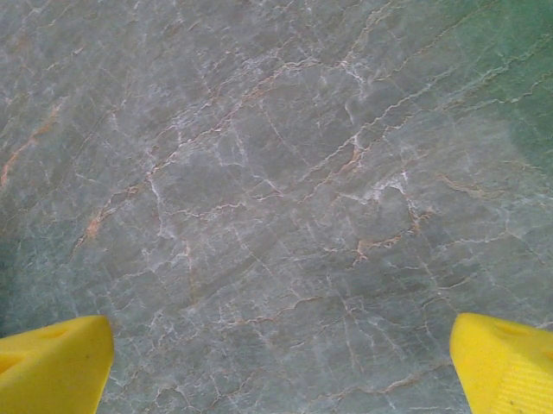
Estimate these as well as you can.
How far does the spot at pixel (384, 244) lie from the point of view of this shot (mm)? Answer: 174
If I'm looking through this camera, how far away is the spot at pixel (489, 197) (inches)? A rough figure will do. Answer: 6
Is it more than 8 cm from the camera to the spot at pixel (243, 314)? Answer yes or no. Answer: yes
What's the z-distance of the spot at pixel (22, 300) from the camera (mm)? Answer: 267
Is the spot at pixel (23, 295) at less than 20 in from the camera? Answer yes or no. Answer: yes
